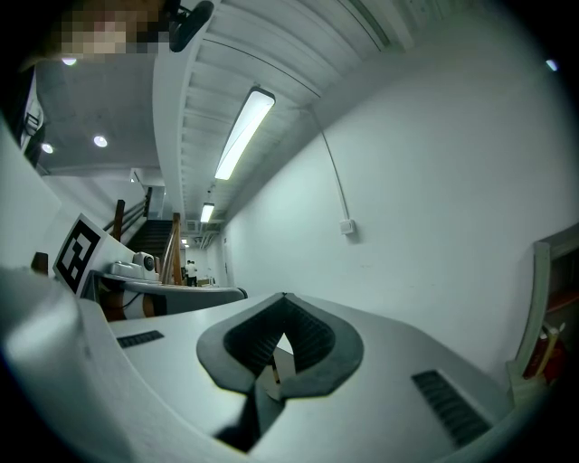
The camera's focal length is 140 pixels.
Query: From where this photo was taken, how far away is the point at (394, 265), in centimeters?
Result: 65.8 centimeters
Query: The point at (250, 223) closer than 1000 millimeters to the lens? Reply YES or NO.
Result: NO
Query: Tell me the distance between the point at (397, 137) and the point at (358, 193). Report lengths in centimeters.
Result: 43.7 centimeters
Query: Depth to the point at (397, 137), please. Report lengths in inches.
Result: 23.5 inches
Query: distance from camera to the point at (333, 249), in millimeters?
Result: 1002 millimeters
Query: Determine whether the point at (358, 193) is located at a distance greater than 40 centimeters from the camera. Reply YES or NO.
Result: YES
